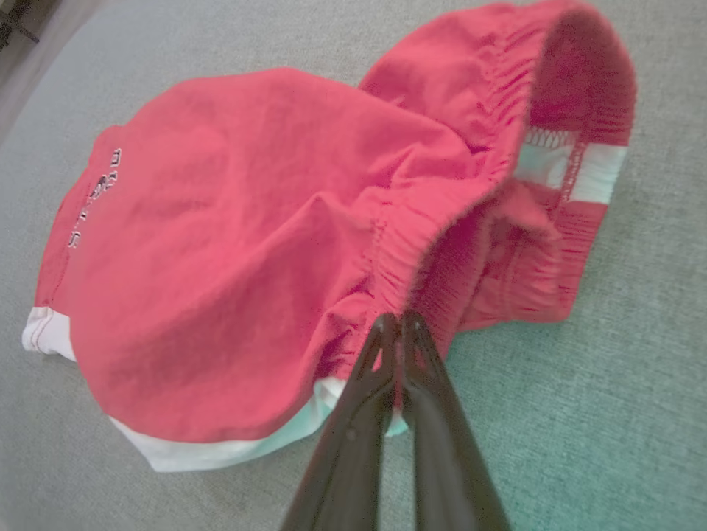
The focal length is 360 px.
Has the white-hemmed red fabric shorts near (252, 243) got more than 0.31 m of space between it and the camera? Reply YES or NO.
NO
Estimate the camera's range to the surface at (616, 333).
The surface at (616, 333) sits about 0.113 m away.
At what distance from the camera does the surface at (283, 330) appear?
It's 0.132 m away.
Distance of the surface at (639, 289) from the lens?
Maybe 0.114 m.
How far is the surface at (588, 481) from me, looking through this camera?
Maybe 0.104 m.
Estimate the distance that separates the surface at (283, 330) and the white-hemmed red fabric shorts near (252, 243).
Best guess: 0.033 m.
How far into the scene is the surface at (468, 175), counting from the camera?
The camera is 0.105 m from the surface at (468, 175).
